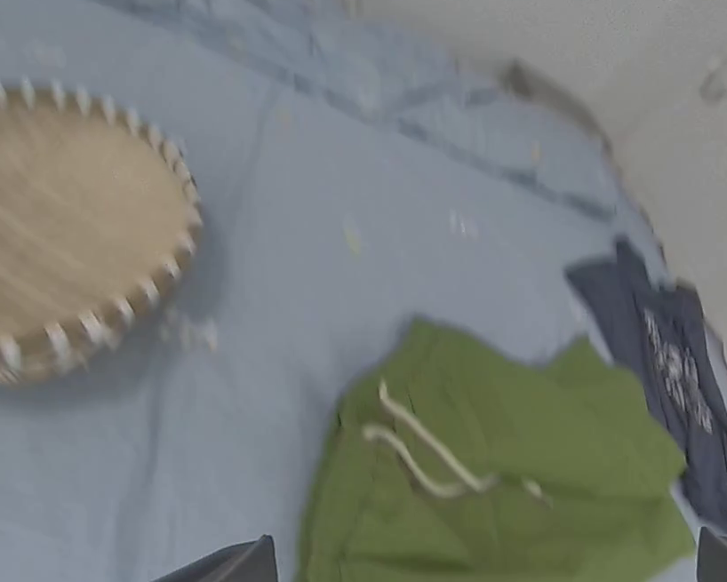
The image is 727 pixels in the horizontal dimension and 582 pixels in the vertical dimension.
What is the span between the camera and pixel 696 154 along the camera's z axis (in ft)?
3.556

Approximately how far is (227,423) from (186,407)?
3.2 cm

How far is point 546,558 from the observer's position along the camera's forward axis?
0.355 m

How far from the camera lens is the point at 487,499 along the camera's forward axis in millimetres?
373

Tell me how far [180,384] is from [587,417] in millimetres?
405

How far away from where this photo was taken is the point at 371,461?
0.313 metres

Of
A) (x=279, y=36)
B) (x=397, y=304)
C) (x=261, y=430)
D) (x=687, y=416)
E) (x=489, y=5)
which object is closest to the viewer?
(x=261, y=430)

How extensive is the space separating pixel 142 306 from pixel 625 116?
1.783 metres

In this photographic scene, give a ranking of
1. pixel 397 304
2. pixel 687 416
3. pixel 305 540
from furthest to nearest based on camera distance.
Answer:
pixel 687 416
pixel 397 304
pixel 305 540

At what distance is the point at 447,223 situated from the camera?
25.90 inches

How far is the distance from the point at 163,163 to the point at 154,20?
0.440 metres

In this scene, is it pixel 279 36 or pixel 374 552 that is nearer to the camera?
pixel 374 552

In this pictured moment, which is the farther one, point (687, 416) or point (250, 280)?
point (687, 416)

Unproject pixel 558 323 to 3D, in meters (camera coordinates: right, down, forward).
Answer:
(0.280, 0.047, 0.626)

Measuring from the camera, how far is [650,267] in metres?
0.944

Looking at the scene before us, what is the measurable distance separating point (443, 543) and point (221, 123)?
53.0 centimetres

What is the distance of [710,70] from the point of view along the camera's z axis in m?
1.099

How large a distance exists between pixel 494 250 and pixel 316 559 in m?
0.514

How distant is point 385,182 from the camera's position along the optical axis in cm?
65.5

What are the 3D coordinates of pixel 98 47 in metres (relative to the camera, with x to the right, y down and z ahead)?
(-0.372, -0.322, 0.568)

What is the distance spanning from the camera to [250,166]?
0.545 metres

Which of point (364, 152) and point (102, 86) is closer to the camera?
point (102, 86)

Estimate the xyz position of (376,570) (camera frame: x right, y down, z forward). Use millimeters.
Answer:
(1, 188, 284)
